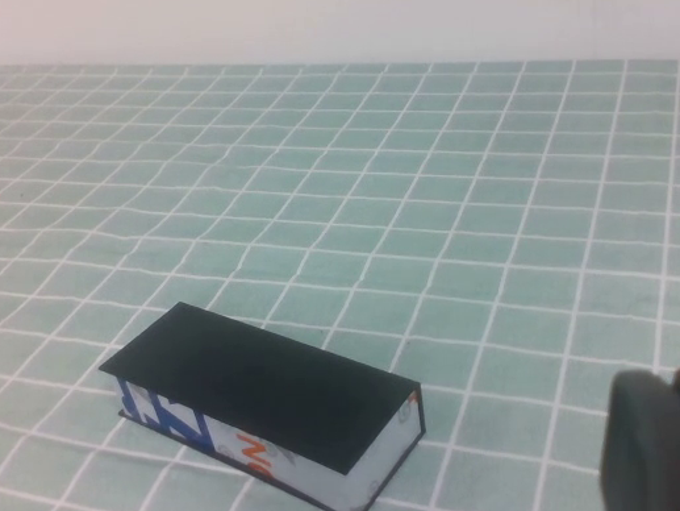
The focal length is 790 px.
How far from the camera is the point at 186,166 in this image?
2.322ft

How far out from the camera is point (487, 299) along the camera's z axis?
0.494 m

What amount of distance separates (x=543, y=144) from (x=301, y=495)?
0.385 meters

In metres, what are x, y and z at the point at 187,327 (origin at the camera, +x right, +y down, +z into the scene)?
(-0.087, 0.041, 0.454)

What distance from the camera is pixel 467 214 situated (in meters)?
0.579

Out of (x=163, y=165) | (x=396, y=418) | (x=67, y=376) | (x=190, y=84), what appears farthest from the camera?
(x=190, y=84)

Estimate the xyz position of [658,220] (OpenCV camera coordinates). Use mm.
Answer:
(217, -24, 538)

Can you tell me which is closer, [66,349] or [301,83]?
[66,349]

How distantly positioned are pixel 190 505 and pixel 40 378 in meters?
0.154

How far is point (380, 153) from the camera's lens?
67.8cm

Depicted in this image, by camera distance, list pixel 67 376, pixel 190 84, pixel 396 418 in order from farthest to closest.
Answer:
pixel 190 84
pixel 67 376
pixel 396 418

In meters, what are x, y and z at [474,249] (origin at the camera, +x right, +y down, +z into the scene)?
(0.092, -0.004, 0.541)

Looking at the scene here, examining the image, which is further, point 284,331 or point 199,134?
point 199,134

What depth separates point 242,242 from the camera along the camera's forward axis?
1.932 ft

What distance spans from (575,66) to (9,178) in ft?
1.774

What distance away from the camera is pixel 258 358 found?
0.423 metres

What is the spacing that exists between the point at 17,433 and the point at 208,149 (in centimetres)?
34.7

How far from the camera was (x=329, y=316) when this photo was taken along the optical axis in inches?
19.72

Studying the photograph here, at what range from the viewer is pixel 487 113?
710 mm

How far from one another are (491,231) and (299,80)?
0.359m

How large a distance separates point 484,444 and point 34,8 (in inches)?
32.07

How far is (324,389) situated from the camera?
15.65 inches

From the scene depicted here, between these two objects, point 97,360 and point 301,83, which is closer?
point 97,360
